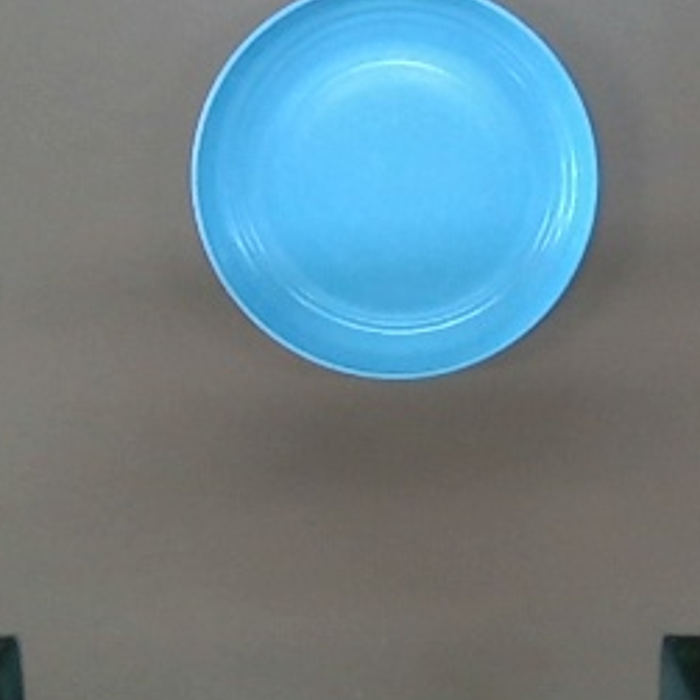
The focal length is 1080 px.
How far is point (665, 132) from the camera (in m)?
0.541
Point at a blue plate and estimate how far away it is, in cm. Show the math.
Location: (394, 149)
Edge pixels: (193, 178), (595, 178)
Apparent size = 595 - 193 = 402 px
True size ~ 19.6 cm
Distance from the camera = focal length * true size / apparent size = 1080 * 19.6 / 402 = 52.7 cm
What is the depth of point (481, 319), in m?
0.549
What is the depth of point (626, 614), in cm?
59.8
